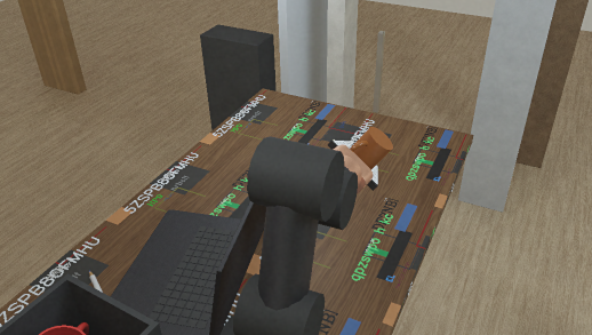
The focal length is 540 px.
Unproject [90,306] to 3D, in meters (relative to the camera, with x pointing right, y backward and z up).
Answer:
(-0.335, -0.890, -0.228)

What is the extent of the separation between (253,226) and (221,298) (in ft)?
0.59

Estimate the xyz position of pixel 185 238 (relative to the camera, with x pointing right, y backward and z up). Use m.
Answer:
(-0.242, -1.189, -0.156)

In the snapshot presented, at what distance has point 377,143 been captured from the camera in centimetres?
110.3

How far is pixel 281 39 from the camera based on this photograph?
6.005 feet

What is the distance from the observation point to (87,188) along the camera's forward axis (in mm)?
2744

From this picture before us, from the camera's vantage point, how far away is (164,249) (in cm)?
116.1

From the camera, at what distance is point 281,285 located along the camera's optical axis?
0.75 metres

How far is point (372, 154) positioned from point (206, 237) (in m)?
0.41

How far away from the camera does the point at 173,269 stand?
111.4 centimetres

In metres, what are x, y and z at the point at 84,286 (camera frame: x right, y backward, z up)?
(-0.339, -0.871, -0.190)

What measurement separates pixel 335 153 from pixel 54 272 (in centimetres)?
73.5

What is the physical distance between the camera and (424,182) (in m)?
1.35

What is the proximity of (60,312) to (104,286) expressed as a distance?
0.20 meters

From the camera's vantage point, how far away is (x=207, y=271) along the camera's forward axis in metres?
1.11

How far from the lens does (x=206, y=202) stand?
1.31 meters
